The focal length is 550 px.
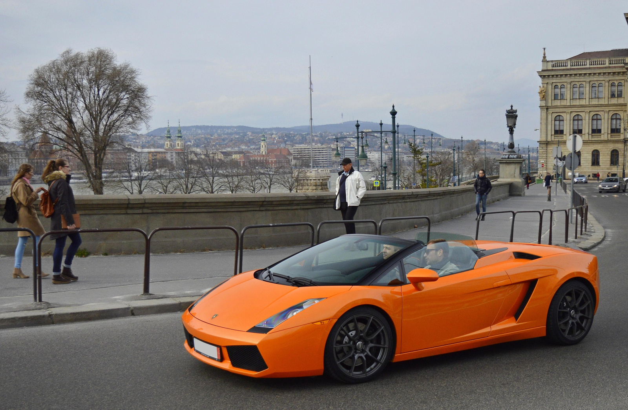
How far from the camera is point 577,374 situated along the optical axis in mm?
4492

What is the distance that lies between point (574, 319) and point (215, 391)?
11.3 ft

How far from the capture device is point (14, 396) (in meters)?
4.03

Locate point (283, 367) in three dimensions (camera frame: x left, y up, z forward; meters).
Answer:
(0.21, -1.16, 3.93)

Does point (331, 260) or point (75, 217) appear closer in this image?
point (331, 260)

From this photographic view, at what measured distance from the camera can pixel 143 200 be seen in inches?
421

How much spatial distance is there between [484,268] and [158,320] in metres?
3.75

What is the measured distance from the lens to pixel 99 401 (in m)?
3.92

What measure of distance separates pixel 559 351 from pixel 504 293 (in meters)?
0.86

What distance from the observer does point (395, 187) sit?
102ft

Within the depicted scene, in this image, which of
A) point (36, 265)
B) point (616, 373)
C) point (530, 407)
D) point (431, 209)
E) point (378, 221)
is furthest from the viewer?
point (431, 209)

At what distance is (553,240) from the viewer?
14.1m

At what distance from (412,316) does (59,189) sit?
5.87 metres

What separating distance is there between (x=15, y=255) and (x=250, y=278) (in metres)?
5.20

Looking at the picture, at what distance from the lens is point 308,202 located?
1260 cm

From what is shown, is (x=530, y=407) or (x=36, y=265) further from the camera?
(x=36, y=265)

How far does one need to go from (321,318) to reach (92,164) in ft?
180

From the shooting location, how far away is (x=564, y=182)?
49469 millimetres

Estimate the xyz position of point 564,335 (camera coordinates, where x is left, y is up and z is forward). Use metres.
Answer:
(-2.36, -1.23, 5.22)

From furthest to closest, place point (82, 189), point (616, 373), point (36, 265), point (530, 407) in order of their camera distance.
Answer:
1. point (82, 189)
2. point (36, 265)
3. point (616, 373)
4. point (530, 407)

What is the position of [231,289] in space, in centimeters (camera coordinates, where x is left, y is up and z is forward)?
(72, -73, 480)

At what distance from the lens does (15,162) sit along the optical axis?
1924 inches

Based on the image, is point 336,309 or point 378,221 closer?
point 336,309
